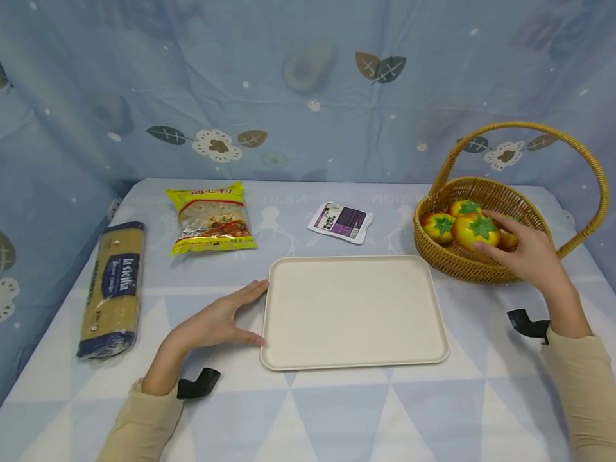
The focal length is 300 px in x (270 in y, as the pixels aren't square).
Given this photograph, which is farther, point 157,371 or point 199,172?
point 199,172

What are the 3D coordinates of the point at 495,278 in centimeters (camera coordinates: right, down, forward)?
(34.6, 9.7, 51.9)

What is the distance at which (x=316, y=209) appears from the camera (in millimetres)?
675

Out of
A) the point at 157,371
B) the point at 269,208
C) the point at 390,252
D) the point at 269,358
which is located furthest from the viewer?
the point at 269,208

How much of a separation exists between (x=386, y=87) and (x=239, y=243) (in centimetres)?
41.6

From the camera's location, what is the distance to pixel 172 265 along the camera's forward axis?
614 mm

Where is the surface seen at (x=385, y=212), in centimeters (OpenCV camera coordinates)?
(17.7, -4.8, 66.8)

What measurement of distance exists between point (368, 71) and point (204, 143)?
14.33 inches

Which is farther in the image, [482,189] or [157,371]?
[482,189]

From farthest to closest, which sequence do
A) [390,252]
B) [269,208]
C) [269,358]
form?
[269,208] > [390,252] > [269,358]

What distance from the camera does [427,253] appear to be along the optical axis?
0.550m

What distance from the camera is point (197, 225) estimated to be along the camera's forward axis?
599mm

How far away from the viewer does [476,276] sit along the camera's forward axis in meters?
0.525

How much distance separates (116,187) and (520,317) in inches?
33.43

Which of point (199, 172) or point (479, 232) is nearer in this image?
point (479, 232)

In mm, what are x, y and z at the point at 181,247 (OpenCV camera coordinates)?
(-225, 33, 584)

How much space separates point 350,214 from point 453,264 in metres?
0.245

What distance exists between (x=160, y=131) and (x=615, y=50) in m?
0.825

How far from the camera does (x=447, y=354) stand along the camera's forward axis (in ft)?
1.547

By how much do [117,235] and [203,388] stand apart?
0.360 meters

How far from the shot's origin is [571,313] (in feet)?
1.145

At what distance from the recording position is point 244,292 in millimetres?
517

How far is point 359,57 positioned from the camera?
47.8cm
